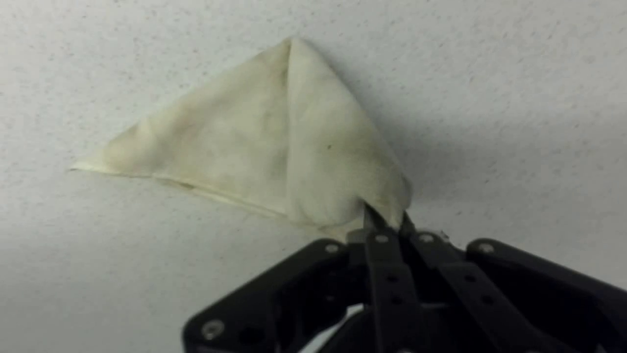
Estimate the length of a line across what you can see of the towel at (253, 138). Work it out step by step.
True span: about 14.0 cm
Edge pixels: (236, 204), (278, 43)
Span in the image = sqrt((278 - 236)^2 + (204 - 43)^2) = 166 px
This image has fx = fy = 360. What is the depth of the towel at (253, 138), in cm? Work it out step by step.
Distance = focal length * true span / span in the image = 360 * 14.0 / 166 = 30.4 cm
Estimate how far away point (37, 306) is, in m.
0.361
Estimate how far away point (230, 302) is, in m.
0.095
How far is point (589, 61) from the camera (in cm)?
27.6
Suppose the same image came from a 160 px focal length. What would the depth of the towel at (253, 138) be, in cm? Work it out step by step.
Distance = focal length * true span / span in the image = 160 * 14.0 / 166 = 13.5 cm
